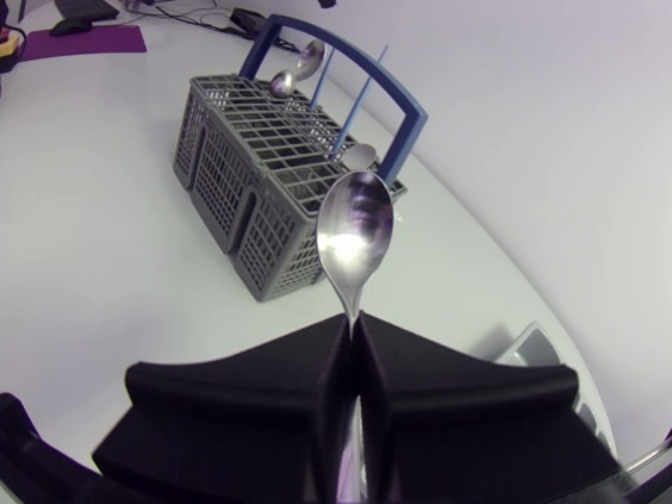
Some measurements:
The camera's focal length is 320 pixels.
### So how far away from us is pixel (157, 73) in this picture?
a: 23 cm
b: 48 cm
b

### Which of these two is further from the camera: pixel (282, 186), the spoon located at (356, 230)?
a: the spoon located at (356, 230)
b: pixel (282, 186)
b

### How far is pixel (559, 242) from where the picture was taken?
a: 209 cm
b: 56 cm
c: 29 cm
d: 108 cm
b

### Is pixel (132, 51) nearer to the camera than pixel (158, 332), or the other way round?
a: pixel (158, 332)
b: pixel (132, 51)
a

